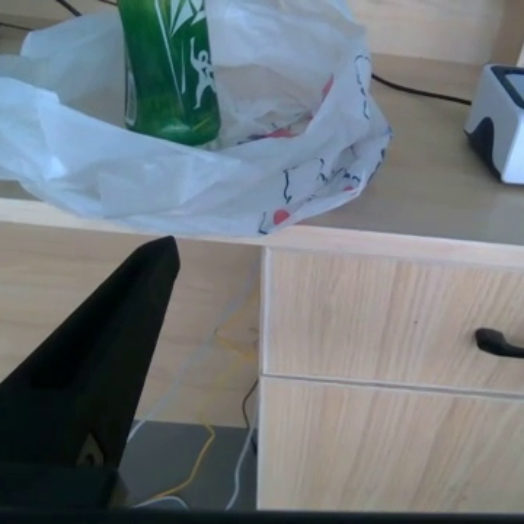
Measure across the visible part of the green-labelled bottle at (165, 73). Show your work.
Actual size ≈ 6.0 cm
Endpoints: (126, 76), (213, 70)
Size in pixels = sqrt((213 - 126)^2 + (76 - 70)^2) = 87 px
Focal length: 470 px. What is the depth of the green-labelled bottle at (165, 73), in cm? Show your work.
Depth = focal length * actual size / size in pixels = 470 * 6.0 / 87 = 32.4 cm
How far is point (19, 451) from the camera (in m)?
0.064
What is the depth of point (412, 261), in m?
0.328
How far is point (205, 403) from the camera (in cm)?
109.1
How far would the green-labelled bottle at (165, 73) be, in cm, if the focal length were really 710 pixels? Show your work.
Depth = focal length * actual size / size in pixels = 710 * 6.0 / 87 = 49.0 cm
